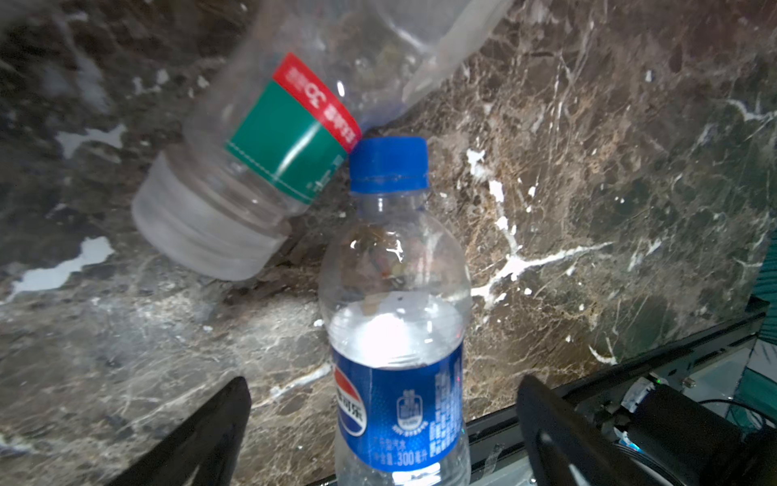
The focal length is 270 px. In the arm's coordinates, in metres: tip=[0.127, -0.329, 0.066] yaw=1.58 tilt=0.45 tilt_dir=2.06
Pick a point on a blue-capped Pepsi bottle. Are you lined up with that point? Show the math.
Blue-capped Pepsi bottle: pixel (397, 337)
Where the gripper would land: (381, 390)
Gap right in the picture ≈ 0.005 m
Gap up in the picture ≈ 0.019 m
Picture right, in the arm's axes = (cos(yaw), sin(yaw)) = (cos(1.58), sin(1.58)) = (-0.009, 1.000)
Picture up, in the arm's axes = (-sin(yaw), cos(yaw)) = (-1.000, -0.009)
Move = gap right × picture right + gap up × picture up = 0.005 × (-0.009, 1.000) + 0.019 × (-1.000, -0.009) = (-0.019, 0.005) m
Goal = tip + move = (0.127, -0.329) + (-0.019, 0.005) = (0.108, -0.324) m
Distance to move = √((-0.019)² + 0.005²) = 0.01965 m
Lined up (within 0.02 m)? 0.01965 < 0.02, so yes
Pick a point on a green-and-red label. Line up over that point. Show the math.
Green-and-red label: pixel (285, 134)
Where the gripper would land: (381, 390)
Gap right in the picture ≈ -0.024 m
Gap up in the picture ≈ 0.078 m
Picture right, in the arm's axes = (cos(yaw), sin(yaw)) = (cos(1.58), sin(1.58)) = (-0.009, 1.000)
Picture up, in the arm's axes = (-sin(yaw), cos(yaw)) = (-1.000, -0.009)
Move = gap right × picture right + gap up × picture up = -0.024 × (-0.009, 1.000) + 0.078 × (-1.000, -0.009) = (-0.078, -0.025) m
Goal = tip + move = (0.127, -0.329) + (-0.078, -0.025) = (0.049, -0.354) m
Distance to move = √((-0.078)² + (-0.025)²) = 0.082 m
Already lined up (within 0.02 m)? 0.082 ≥ 0.02, so no
